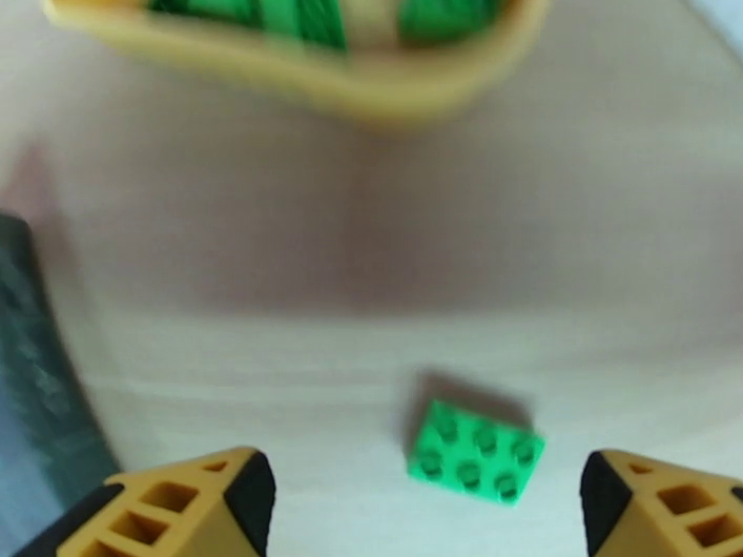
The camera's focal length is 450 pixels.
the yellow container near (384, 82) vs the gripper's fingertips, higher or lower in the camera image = Higher
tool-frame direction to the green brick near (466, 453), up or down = Down
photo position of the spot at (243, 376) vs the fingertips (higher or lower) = Higher
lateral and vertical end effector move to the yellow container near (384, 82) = Left by 13 mm / up by 75 mm
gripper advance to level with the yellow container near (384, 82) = 67 mm
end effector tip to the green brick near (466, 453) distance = 72 mm
